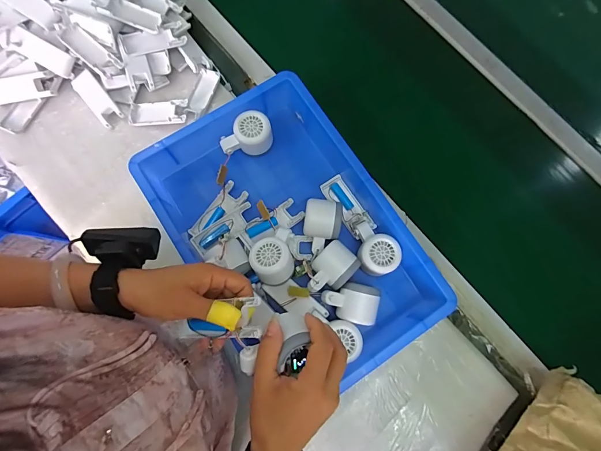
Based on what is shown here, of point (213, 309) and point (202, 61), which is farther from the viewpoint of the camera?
point (202, 61)

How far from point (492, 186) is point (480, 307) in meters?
0.209

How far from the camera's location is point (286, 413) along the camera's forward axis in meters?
0.299

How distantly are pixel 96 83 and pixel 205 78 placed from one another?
18.0 cm

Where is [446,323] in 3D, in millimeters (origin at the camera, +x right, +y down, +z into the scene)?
(224, 150, 526)

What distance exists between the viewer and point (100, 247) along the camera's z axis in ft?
1.120

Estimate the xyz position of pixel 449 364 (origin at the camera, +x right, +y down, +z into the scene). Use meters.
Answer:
(0.222, 0.208, 0.511)

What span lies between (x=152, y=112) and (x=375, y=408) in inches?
23.30

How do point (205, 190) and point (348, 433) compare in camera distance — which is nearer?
point (348, 433)

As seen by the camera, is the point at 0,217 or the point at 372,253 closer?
the point at 372,253

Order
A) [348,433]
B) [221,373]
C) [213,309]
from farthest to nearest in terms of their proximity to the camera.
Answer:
[348,433], [221,373], [213,309]

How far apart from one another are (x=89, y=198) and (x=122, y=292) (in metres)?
0.314

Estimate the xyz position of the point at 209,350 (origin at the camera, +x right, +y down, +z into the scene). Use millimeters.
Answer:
(-116, 160, 438)

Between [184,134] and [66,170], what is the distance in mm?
228

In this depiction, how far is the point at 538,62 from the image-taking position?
0.667m

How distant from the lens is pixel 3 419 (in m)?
0.196

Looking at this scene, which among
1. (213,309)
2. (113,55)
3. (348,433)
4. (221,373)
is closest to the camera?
(213,309)

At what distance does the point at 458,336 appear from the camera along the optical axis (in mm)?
521

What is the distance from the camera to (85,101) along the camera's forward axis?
1.912 ft

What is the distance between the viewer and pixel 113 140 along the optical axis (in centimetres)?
57.8

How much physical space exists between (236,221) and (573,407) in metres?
0.503

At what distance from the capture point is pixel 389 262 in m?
0.491

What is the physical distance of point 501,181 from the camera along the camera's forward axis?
58.8cm
